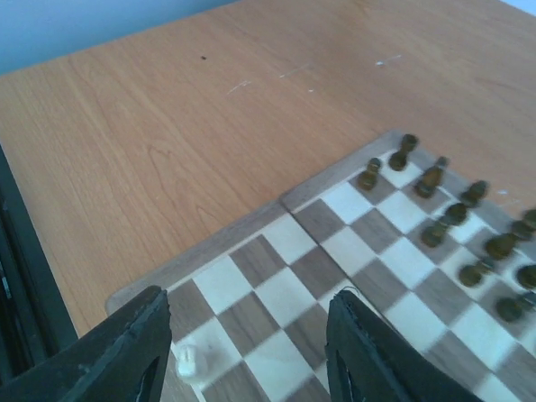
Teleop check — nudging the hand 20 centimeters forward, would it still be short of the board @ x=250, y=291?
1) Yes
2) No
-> 2) No
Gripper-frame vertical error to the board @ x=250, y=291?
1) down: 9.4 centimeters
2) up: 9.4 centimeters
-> 1) down: 9.4 centimeters
